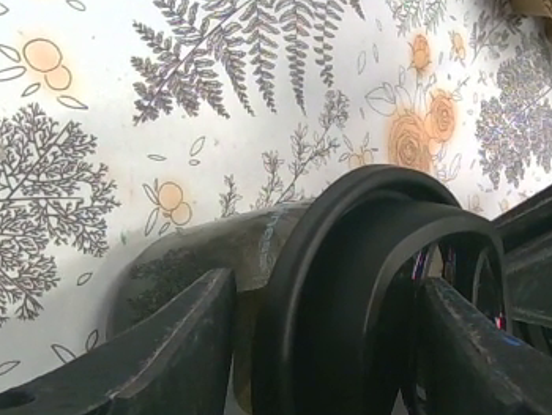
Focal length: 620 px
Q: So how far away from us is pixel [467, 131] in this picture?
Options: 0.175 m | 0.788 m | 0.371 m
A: 0.371 m
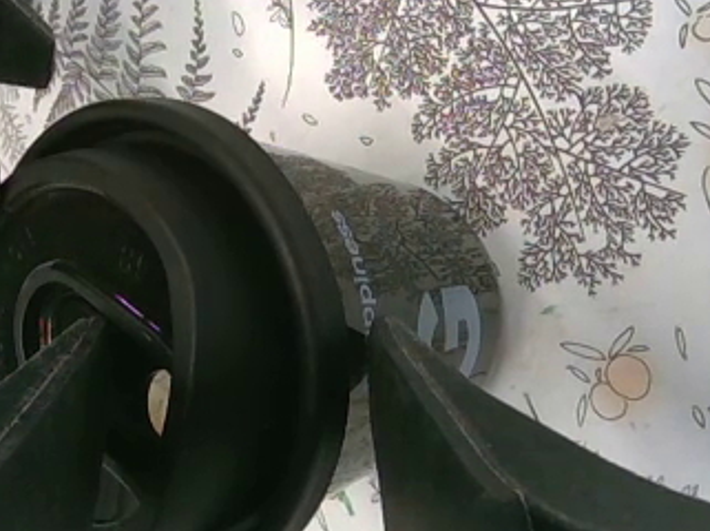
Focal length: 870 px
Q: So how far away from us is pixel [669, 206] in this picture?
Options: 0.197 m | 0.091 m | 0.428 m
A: 0.197 m
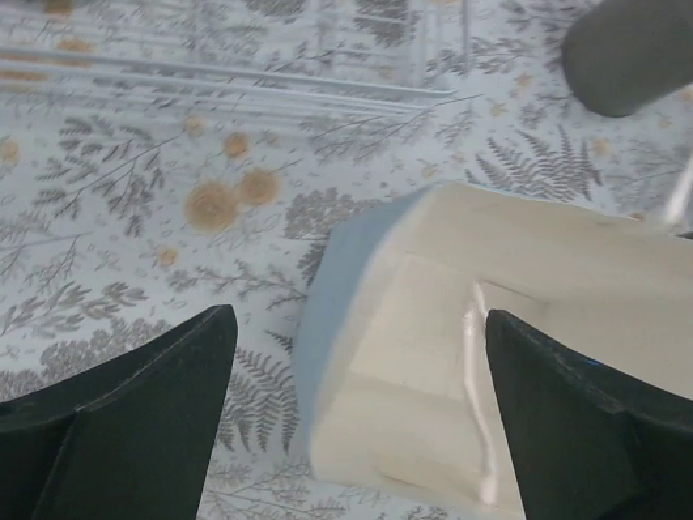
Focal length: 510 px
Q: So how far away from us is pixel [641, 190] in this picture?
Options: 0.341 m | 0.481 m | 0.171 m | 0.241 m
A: 0.481 m
